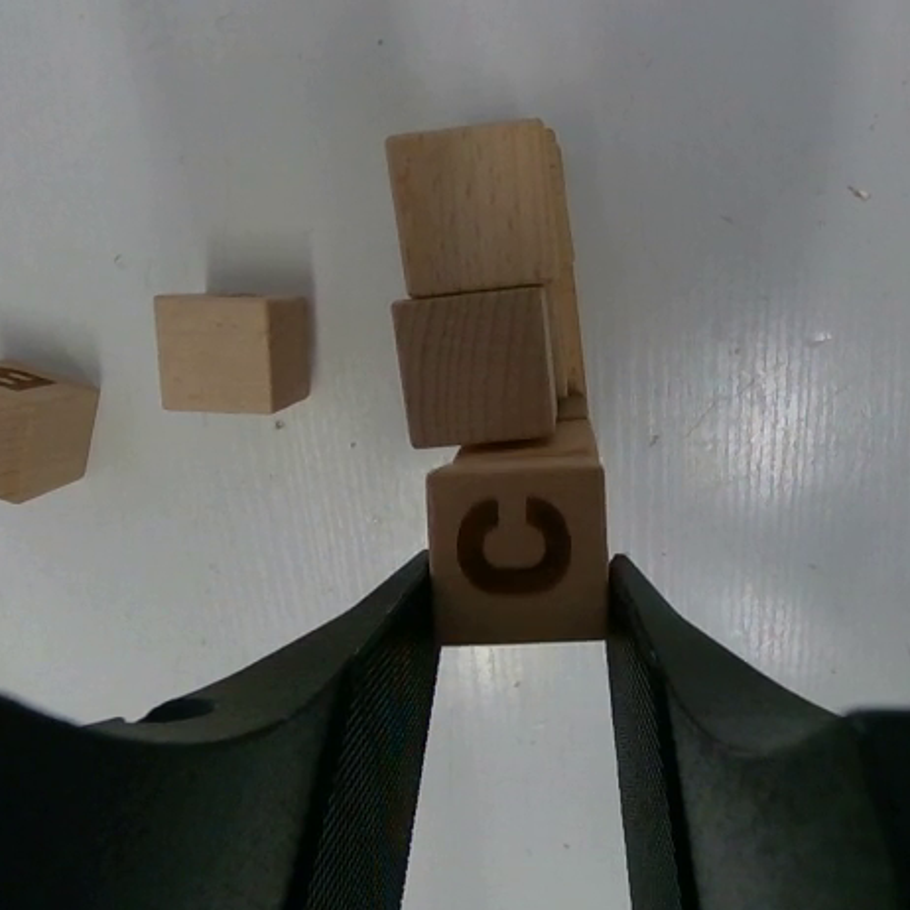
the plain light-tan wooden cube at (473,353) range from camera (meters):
0.15
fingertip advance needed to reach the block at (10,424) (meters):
0.06
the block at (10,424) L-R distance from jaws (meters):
left by 0.14
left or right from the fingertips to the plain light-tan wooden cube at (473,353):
left
